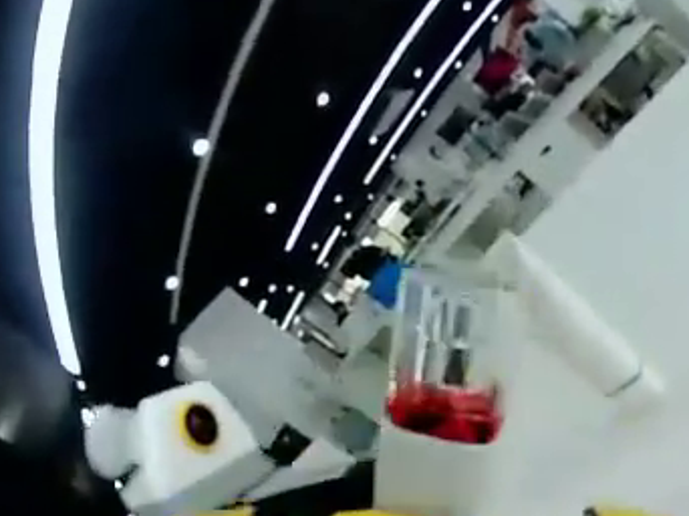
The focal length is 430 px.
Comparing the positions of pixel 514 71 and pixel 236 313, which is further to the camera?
pixel 236 313

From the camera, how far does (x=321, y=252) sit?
6240 millimetres

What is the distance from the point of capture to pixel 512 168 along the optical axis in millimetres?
2455

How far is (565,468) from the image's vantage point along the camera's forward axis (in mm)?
305

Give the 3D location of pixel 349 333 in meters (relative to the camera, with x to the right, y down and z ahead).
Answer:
(0.041, 0.668, 3.719)

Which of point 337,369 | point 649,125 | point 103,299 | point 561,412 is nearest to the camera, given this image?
point 561,412

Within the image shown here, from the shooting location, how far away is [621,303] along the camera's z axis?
40.0 centimetres

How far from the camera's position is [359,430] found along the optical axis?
407.5cm

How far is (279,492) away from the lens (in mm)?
190

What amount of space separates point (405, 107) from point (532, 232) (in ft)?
18.386

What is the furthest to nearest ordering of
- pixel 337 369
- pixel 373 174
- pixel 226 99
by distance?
pixel 373 174 → pixel 337 369 → pixel 226 99

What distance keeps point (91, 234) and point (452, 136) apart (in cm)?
451.0

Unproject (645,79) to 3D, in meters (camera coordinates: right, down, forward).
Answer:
(2.093, -1.449, 2.343)

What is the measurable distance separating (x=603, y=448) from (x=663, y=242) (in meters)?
0.262

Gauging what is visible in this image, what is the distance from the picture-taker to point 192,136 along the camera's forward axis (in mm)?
3098

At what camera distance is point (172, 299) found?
4.277 meters

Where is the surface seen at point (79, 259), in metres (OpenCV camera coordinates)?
(-2.051, -0.085, 2.796)

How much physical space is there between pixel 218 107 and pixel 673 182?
305.1 cm

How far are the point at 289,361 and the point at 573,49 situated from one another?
173.97 inches

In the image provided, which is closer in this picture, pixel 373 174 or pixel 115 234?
pixel 115 234

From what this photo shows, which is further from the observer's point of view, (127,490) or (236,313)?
(236,313)

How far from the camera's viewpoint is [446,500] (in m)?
0.108

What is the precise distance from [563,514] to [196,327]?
4.888 meters
